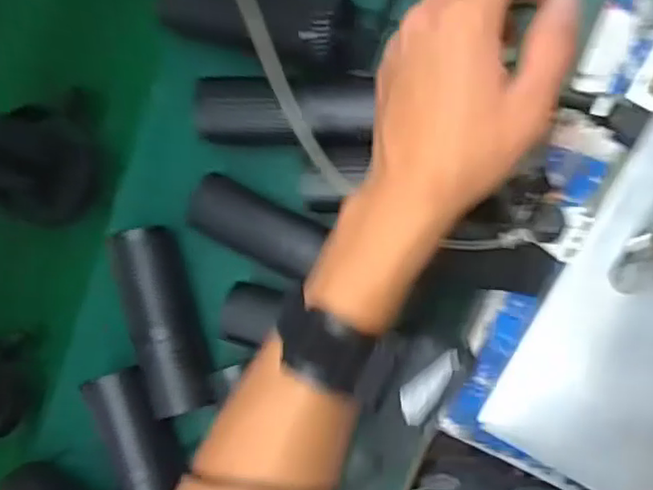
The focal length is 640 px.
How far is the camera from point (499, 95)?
27.8 cm

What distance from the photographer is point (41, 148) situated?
0.579 m

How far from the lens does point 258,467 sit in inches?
11.65

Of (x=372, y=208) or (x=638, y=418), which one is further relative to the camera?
(x=638, y=418)

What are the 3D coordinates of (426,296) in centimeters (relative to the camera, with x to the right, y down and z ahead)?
(9.0, 4.5, 55.2)

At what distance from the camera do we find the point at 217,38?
0.650 meters

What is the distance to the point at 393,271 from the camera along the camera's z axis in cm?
28.9

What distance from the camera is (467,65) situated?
27.9cm

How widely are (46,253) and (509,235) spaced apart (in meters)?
0.437

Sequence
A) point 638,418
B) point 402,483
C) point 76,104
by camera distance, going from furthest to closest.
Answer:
1. point 76,104
2. point 402,483
3. point 638,418

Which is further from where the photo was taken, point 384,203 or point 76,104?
point 76,104

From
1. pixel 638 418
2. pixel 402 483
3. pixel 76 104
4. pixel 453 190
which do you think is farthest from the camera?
pixel 76 104

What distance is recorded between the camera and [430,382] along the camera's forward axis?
0.953ft

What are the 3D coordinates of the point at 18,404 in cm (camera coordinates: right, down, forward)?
(-27.9, 15.1, 62.4)

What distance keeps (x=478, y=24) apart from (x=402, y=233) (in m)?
0.093

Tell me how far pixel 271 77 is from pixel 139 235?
0.187 metres

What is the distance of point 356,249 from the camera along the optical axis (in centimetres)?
29.4

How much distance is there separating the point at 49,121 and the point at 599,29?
46.3cm

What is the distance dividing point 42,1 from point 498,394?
0.517 m

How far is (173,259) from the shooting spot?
0.595m

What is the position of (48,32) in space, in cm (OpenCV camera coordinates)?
(-23.5, -17.8, 63.9)

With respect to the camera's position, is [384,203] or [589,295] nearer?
[384,203]

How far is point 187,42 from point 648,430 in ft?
1.697
